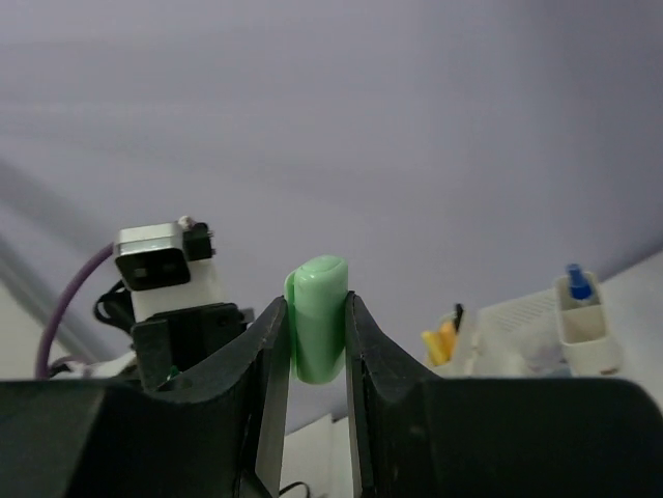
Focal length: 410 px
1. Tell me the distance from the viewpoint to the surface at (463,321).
54.8 centimeters
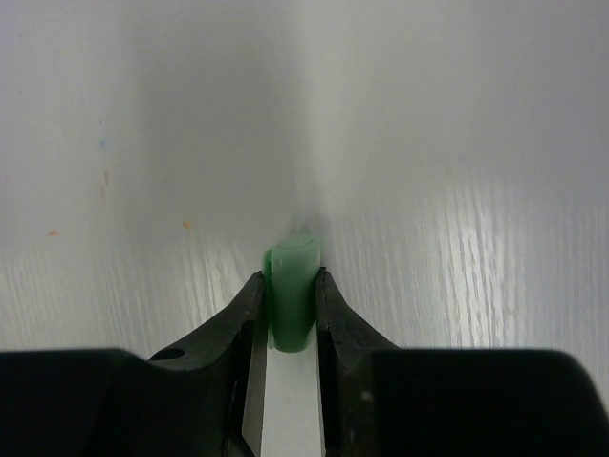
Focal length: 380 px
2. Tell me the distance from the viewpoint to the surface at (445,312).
14.8 centimeters
